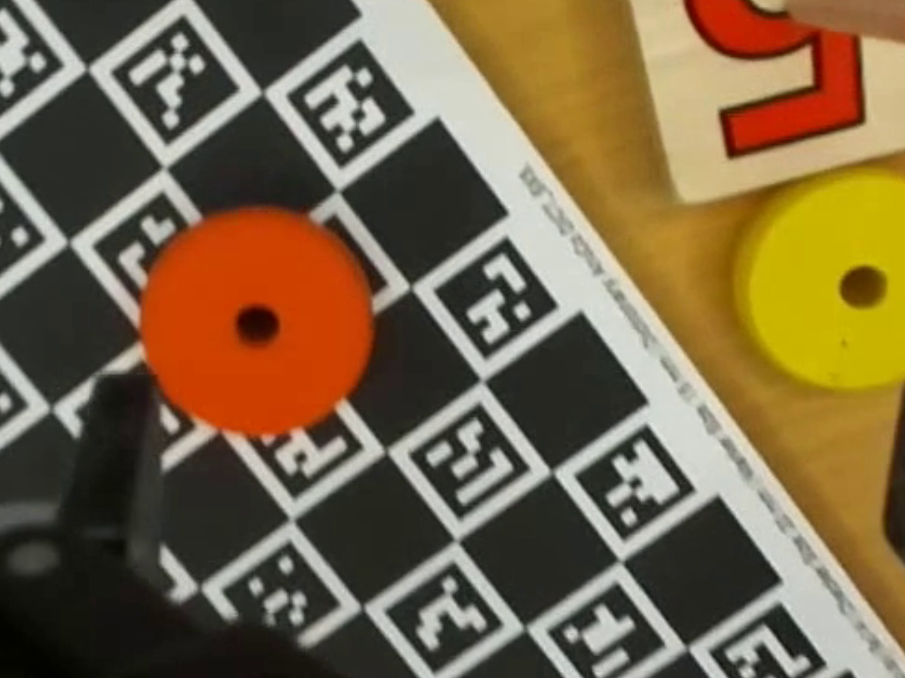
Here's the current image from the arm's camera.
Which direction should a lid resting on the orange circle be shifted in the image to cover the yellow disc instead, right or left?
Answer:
right
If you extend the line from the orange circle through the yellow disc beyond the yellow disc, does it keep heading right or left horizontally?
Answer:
right
